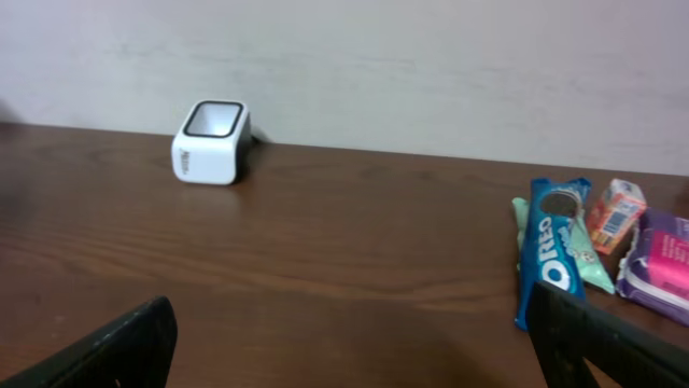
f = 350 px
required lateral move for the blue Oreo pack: right
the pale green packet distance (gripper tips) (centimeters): 35
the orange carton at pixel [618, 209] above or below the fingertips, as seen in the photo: above
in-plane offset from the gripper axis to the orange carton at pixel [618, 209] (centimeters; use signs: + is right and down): [30, 10]
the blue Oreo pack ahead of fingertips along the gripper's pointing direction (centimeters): 19
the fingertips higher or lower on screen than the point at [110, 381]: higher
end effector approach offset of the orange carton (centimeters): 27
